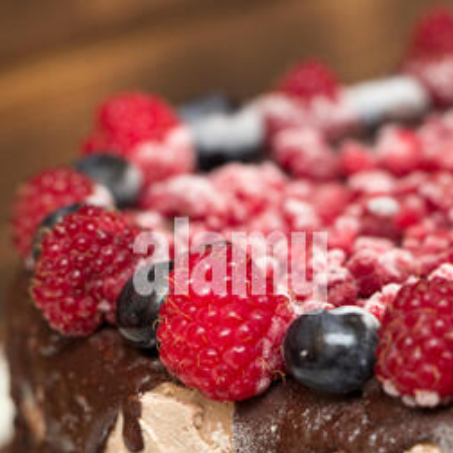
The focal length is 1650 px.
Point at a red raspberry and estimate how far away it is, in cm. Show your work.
Location: (223, 326)
Edge pixels: (209, 248), (236, 399)
Apparent size = sqrt((236 - 209)^2 + (399 - 248)^2) = 153 px
Actual size ≈ 2.3 cm
Depth = focal length * actual size / apparent size = 1650 * 2.3 / 153 = 24.8 cm
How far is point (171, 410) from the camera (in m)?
0.260
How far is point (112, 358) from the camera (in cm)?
26.9
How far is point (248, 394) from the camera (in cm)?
24.9
